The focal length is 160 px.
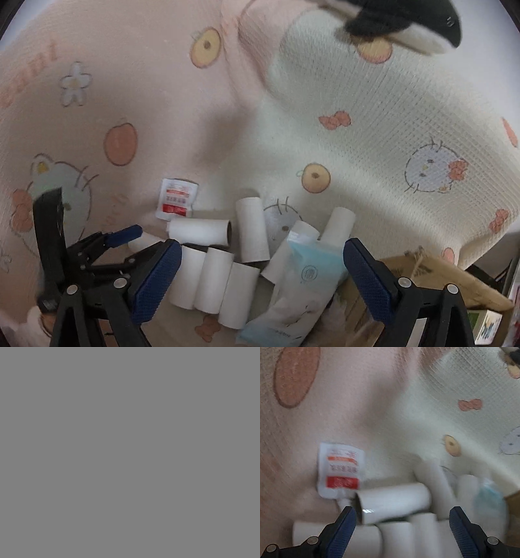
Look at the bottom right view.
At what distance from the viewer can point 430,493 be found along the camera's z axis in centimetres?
23.7

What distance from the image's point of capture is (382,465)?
25.7cm

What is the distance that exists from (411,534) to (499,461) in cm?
38.7

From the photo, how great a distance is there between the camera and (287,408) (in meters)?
0.118

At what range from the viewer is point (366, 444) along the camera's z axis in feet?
0.848

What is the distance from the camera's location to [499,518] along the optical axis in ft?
0.728

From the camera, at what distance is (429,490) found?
0.781 ft

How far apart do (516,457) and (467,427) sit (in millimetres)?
209

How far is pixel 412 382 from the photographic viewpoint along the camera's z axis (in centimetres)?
32.3

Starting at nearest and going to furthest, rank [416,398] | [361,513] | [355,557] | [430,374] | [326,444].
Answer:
[355,557] < [361,513] < [326,444] < [430,374] < [416,398]

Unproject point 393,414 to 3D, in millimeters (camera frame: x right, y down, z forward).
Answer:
(7, -78, 319)

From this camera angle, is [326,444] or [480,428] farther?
[480,428]

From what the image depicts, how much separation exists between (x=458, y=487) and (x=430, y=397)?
210mm

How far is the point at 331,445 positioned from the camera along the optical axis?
215 millimetres

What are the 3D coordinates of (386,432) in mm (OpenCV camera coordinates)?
(-6, -37, 293)

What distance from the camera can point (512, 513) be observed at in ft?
0.712

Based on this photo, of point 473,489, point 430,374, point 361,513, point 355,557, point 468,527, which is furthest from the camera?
point 430,374

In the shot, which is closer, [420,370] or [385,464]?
[385,464]

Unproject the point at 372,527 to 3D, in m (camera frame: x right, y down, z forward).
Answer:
(-0.021, 0.087, 0.172)

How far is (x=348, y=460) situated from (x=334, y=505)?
65 mm

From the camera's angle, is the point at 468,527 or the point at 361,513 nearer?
the point at 468,527

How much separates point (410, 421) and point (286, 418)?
25.5cm

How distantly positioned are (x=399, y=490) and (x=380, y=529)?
5.8cm
